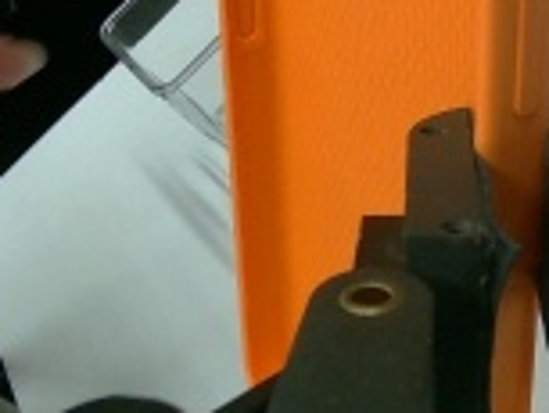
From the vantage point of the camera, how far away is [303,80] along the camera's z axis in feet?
0.441

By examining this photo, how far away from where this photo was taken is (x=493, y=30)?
7.2cm

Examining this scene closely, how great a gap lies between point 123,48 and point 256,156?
223mm

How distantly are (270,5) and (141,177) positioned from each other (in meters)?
0.296

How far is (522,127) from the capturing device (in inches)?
3.04

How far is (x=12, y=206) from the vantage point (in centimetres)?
49.7

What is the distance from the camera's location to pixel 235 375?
29.8 cm

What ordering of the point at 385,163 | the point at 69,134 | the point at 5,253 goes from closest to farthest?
the point at 385,163
the point at 5,253
the point at 69,134

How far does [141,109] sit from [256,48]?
0.339m

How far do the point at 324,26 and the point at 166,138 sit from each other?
316mm

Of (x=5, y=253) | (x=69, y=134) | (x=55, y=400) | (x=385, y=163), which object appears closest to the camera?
(x=385, y=163)

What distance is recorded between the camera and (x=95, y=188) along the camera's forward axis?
0.447 m

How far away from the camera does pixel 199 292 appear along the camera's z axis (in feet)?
1.111

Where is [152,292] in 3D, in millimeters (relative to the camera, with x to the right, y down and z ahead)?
(-50, 36, 359)

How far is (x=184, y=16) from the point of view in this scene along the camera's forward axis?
15.17 inches

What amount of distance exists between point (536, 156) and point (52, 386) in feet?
1.047

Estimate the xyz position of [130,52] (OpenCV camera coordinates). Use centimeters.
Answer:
(-6.2, -6.9, 36.3)

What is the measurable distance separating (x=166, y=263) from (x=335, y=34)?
25.7 cm

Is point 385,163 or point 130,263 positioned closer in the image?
point 385,163

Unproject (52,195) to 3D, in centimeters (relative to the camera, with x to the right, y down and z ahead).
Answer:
(-12.1, -0.8, 47.4)

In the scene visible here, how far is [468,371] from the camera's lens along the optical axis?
71 millimetres

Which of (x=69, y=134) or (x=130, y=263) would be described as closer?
(x=130, y=263)
